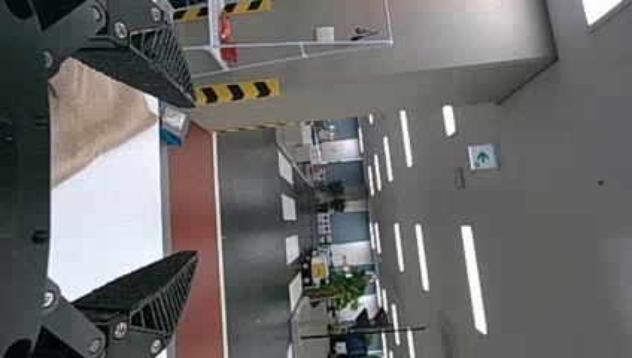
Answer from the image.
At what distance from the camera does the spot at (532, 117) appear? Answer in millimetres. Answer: about 2475 millimetres
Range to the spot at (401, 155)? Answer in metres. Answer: about 7.349 metres
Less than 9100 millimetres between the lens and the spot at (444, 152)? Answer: yes
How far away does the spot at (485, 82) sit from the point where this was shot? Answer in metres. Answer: about 2.472 metres
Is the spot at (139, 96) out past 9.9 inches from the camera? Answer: yes
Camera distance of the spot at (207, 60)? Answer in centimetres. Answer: about 226.6 centimetres
